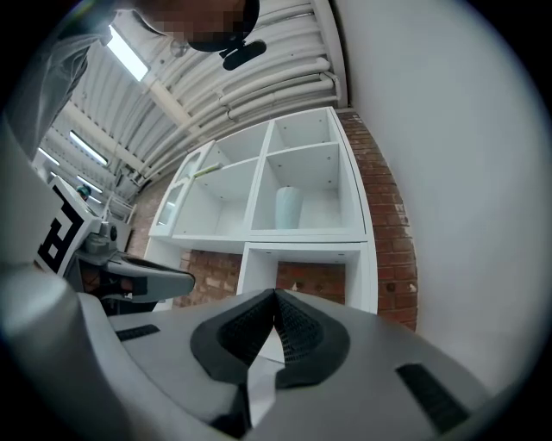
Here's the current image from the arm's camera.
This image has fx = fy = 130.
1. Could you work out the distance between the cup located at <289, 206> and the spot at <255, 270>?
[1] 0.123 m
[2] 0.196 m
2
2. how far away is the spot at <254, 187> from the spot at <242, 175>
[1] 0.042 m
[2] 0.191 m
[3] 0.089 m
2
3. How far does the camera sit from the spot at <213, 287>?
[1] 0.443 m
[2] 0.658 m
2
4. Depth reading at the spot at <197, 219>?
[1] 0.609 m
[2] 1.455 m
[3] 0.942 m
1
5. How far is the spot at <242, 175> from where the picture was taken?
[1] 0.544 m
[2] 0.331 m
1
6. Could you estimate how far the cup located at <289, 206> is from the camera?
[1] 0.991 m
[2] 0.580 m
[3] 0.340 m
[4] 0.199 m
3
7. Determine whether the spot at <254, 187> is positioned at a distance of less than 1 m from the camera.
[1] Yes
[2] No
1
